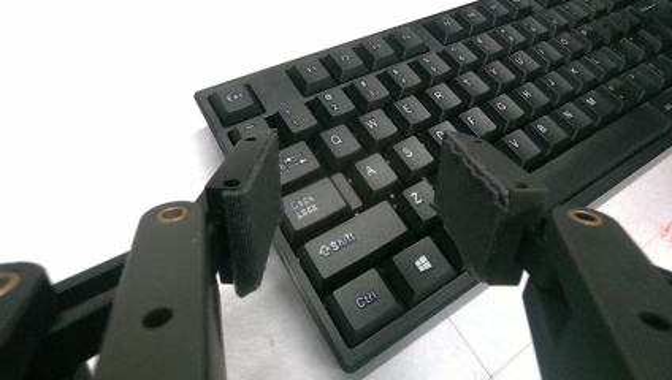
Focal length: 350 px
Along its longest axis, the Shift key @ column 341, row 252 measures 1.5 in.
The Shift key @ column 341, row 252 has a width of 0.7 in.
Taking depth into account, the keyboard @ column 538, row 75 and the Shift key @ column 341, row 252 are 5.7 in apart.
